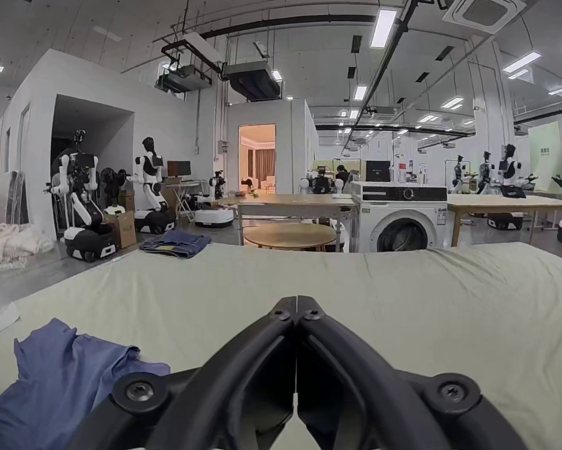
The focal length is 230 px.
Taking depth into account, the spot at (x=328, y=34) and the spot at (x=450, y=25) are 3.68m apart.
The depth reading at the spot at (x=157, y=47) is 4.37m.
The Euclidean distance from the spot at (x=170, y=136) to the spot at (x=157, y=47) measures 2.76m.
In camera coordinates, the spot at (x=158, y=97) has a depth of 4.42m.
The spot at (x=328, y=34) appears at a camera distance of 4.95m.
